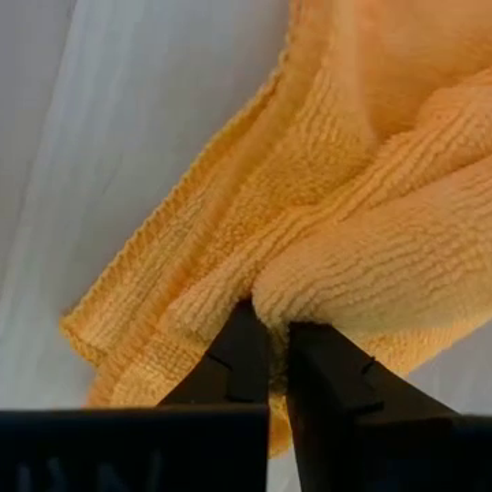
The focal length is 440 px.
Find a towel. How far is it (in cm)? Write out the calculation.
Location: (435, 170)
Opposite edges: (287, 41), (457, 339)
Span in the image = √((457 − 287)² + (339 − 41)²) = 343 px
True span ≈ 8.6 cm
Distance = focal length × true span ÷ span in the image = 440 × 8.6 ÷ 343 = 11.0 cm
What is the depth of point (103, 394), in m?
0.130
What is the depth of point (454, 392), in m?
0.136
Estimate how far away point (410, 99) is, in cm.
11.4
